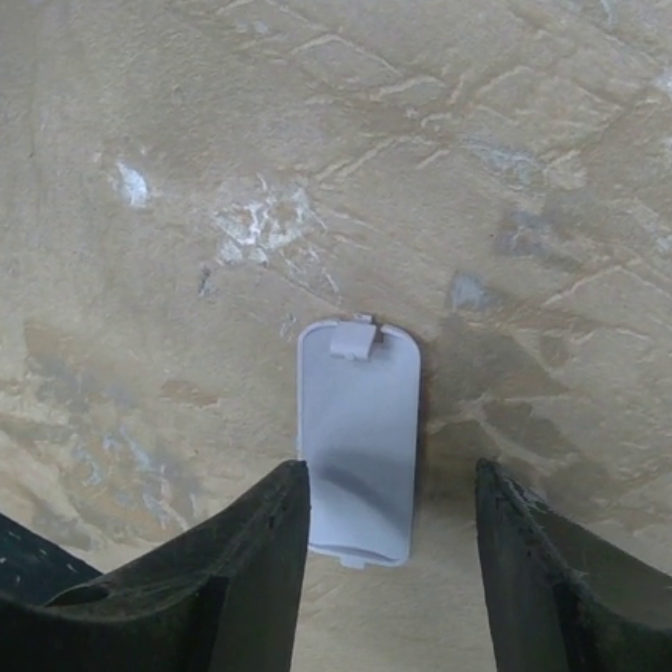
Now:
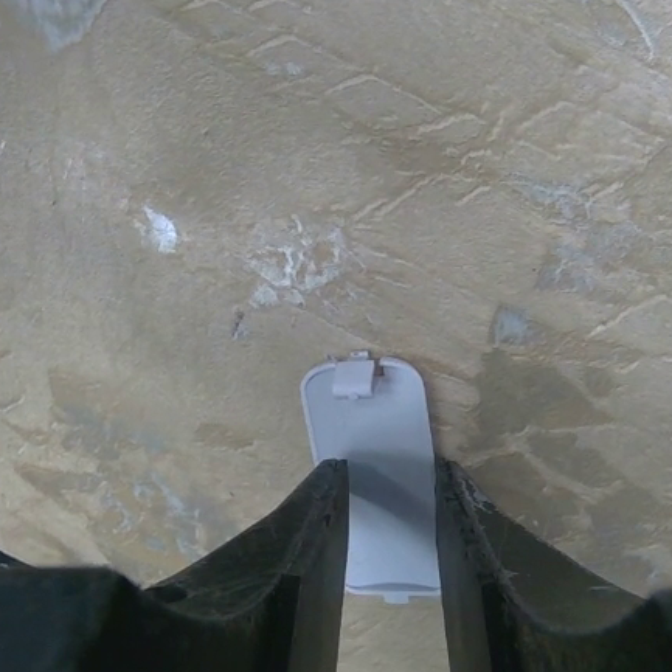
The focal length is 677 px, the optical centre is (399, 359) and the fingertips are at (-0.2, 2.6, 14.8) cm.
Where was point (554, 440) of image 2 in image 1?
[509, 409]
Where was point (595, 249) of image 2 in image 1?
[551, 216]
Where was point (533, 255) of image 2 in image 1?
[490, 220]
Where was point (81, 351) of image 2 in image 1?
[55, 303]
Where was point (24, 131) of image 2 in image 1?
[4, 83]
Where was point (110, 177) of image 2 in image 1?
[85, 131]
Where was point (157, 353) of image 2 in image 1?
[127, 307]
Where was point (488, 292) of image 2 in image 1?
[446, 257]
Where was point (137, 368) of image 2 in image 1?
[107, 322]
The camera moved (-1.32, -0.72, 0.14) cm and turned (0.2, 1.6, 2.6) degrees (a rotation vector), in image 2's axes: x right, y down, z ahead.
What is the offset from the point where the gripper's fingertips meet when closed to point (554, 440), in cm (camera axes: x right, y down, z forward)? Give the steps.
Match in image 1: (509, 409)
Lens distortion: small
With the camera's turn undone = (509, 409) rotated by (-0.2, -1.6, -2.6) degrees = (492, 407)
Parallax in x = 492 - 554 = -62 px
Pixels from centre = 492 - 399 = 93 px
Depth = (focal length * move right - pixels from centre * move ahead) / parallax = (677 * (-1.32) - 93 * 0.14) / (-62) = (-893.64 - 13.02) / (-62) = -906.66 / (-62) = 14.6 cm
Right of the camera = (x - centre x) * depth / focal length = (554 - 399) * 14.6 / 677 = 3.3 cm
Down from the camera = (y - centre y) * depth / focal length = (440 - 359) * 14.6 / 677 = 1.7 cm
From the fingertips = (right, down, depth) - fingertips = (3.3, 1.7, 14.6) - (-0.2, 2.6, 14.8) = (3.5, -0.9, -0.2) cm
Between the fingers? maybe
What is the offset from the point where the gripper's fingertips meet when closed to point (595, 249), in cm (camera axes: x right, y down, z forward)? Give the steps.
Match in image 1: (551, 216)
Lens distortion: small
With the camera's turn undone = (551, 216) rotated by (-0.2, -1.6, -2.6) degrees = (525, 213)
Parallax in x = 525 - 595 = -70 px
Pixels from centre = 525 - 399 = 126 px
Depth = (focal length * move right - pixels from centre * move ahead) / parallax = (677 * (-1.32) - 126 * 0.14) / (-70) = (-893.64 - 17.64) / (-70) = -911.28 / (-70) = 13.0 cm
Right of the camera = (x - centre x) * depth / focal length = (595 - 399) * 13.0 / 677 = 3.8 cm
Down from the camera = (y - centre y) * depth / focal length = (249 - 359) * 13.0 / 677 = -2.1 cm
From the fingertips = (right, down, depth) - fingertips = (3.8, -2.1, 13.0) - (-0.2, 2.6, 14.8) = (4.0, -4.7, -1.8) cm
Between the fingers? no
